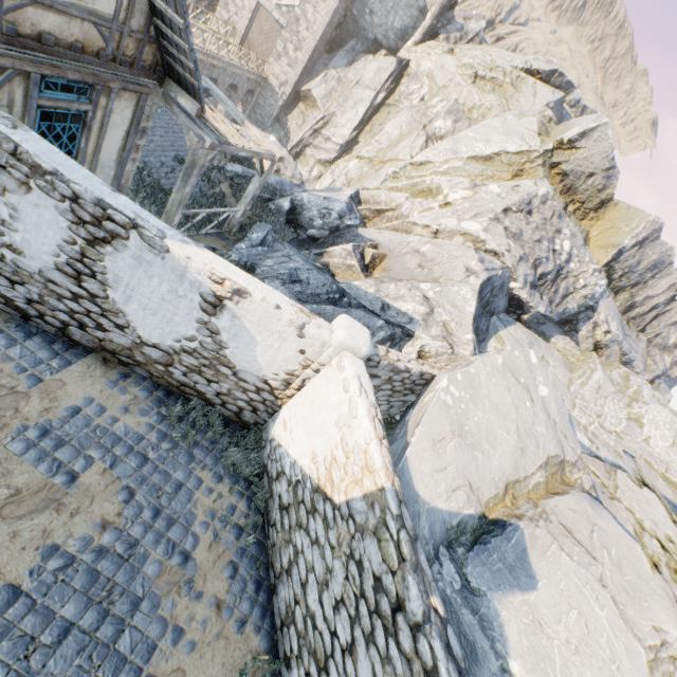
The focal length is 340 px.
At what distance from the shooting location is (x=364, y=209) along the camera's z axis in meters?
16.1

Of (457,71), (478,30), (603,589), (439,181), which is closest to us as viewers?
(603,589)

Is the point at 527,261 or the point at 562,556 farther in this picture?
the point at 527,261

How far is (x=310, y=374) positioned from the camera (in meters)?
6.02

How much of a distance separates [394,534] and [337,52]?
39259 mm

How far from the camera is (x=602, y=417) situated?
35.4ft

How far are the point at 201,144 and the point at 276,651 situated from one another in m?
9.35

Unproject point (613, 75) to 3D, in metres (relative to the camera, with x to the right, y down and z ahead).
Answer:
(58.64, -56.16, 72.31)

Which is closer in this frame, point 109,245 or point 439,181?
point 109,245

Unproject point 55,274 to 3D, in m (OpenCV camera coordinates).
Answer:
(-4.26, -0.96, 5.10)

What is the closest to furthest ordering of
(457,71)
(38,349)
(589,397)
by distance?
(38,349), (589,397), (457,71)

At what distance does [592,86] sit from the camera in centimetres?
6366

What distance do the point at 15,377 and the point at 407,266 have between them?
405 inches

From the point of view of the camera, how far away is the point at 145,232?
182 inches

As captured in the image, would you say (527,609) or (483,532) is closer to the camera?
(527,609)

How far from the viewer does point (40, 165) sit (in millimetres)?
4145

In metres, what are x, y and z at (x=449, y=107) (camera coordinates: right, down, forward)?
(7.88, -16.47, 24.12)

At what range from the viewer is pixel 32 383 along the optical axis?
5.23 metres

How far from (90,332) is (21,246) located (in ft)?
5.16

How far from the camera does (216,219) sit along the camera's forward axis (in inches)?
402

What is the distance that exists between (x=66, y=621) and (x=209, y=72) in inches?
1260

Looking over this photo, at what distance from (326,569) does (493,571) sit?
7.56 feet

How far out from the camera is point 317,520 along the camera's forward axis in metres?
5.12
